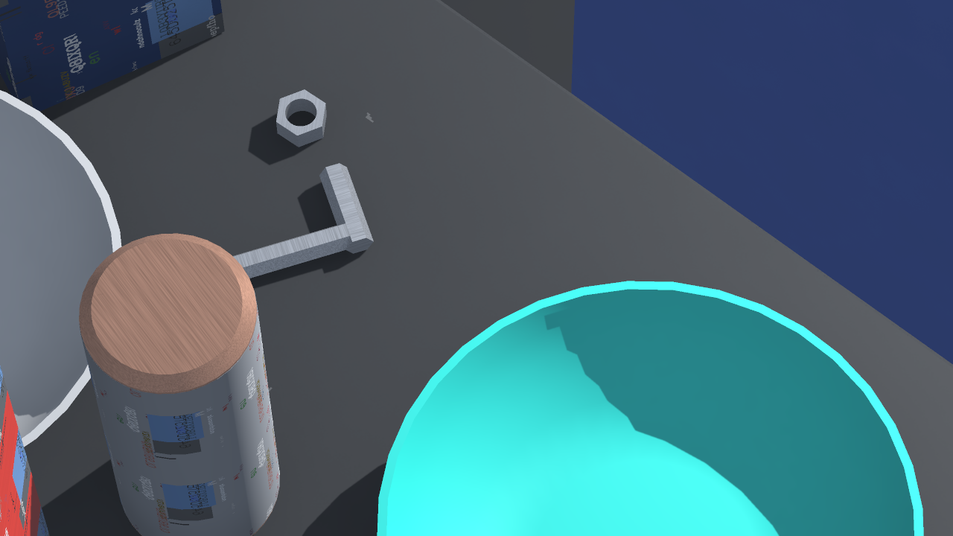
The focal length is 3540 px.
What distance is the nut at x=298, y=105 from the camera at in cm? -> 123.0 cm
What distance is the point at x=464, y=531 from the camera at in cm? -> 114.9 cm
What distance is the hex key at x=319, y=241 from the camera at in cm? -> 120.0 cm
